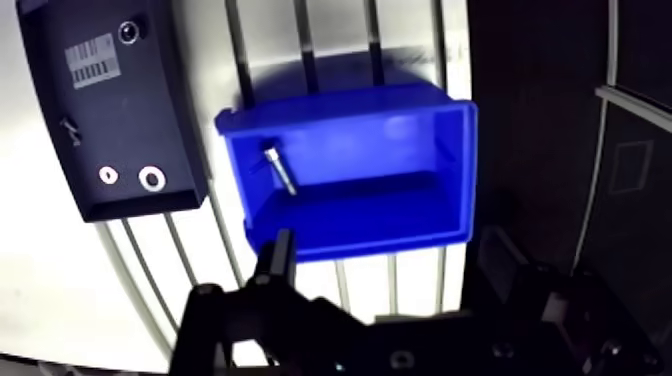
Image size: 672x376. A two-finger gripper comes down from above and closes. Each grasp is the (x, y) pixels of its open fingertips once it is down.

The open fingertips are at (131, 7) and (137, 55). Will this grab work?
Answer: Yes

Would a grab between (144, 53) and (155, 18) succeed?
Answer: No

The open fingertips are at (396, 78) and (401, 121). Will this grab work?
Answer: Yes

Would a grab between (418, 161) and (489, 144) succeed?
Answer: Yes

